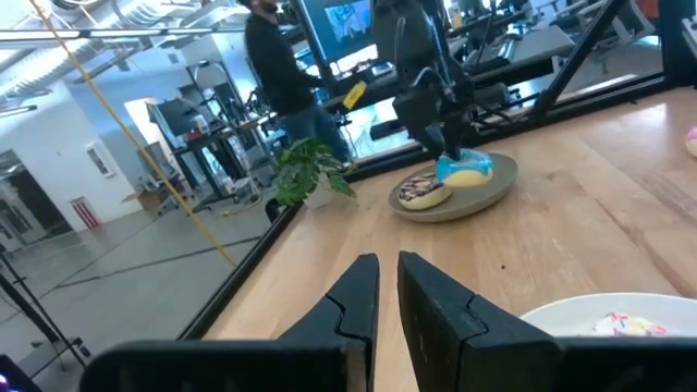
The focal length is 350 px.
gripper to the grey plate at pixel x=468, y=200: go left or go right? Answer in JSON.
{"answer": "right"}
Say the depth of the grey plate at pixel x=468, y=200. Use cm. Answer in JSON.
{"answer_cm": 49.7}
